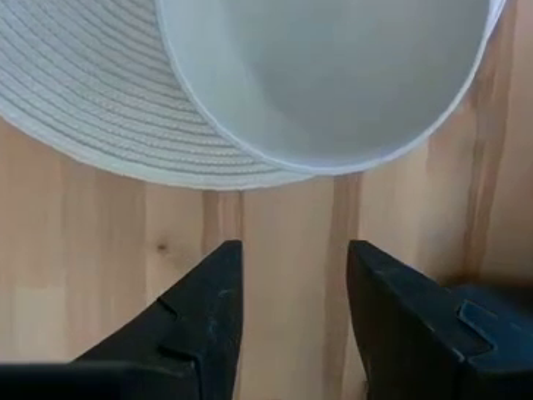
Please find the distance between the bowl at 322,27 and the gripper's fingertips. Report lengths in centimeters. Format: JSON
Answer:
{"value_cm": 19.5}
